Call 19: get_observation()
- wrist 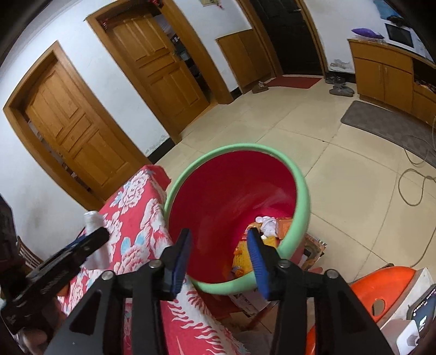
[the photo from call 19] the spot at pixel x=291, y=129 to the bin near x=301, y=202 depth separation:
95.5 cm
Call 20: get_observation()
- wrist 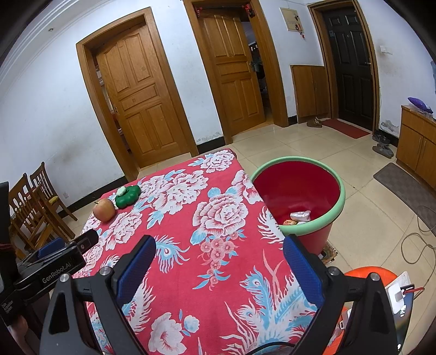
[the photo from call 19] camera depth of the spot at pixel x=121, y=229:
29.9 cm
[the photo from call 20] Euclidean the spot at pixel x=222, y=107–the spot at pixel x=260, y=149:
67.0 cm
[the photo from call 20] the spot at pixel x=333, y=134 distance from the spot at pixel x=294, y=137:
53.9 cm
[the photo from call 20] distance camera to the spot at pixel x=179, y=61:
139.0 cm
